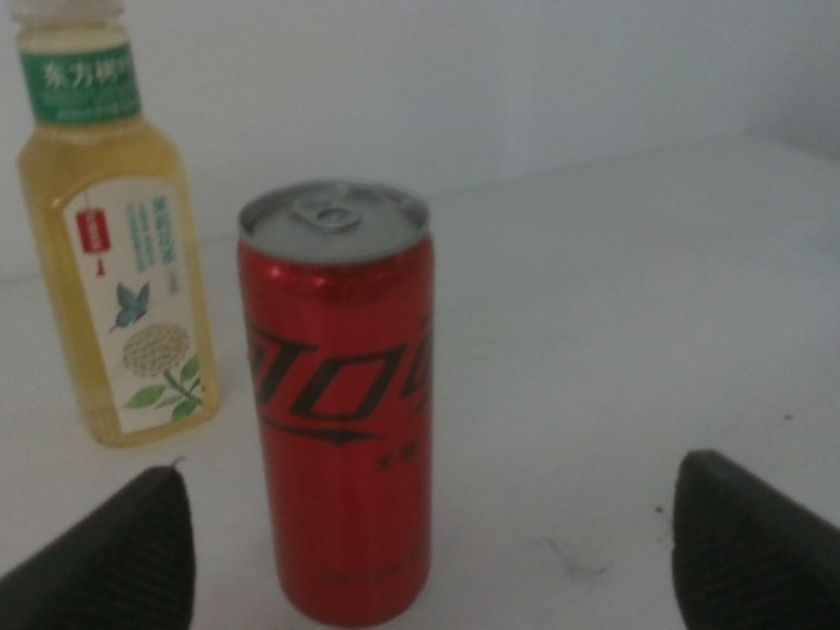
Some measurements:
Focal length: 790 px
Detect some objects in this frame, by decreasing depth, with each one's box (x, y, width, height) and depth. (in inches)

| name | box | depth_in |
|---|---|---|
| yellow tea bottle | [9, 0, 211, 446] | 12.2 |
| red soda can | [238, 180, 196, 446] | 8.1 |

